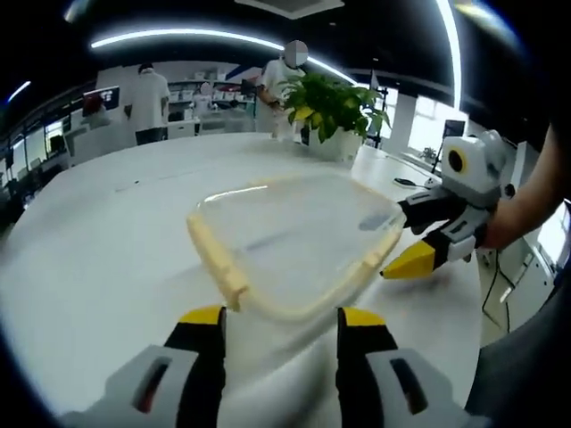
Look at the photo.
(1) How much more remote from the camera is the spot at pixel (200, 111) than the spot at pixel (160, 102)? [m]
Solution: Approximately 1.59 m.
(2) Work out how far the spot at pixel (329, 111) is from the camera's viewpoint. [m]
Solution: Approximately 0.50 m.
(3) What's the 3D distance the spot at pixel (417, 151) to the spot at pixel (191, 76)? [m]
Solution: Approximately 6.44 m.
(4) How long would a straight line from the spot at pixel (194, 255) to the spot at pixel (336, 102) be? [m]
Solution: Approximately 0.56 m.
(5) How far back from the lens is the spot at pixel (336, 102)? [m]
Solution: Approximately 0.48 m.
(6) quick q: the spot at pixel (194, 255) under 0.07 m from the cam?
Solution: No.
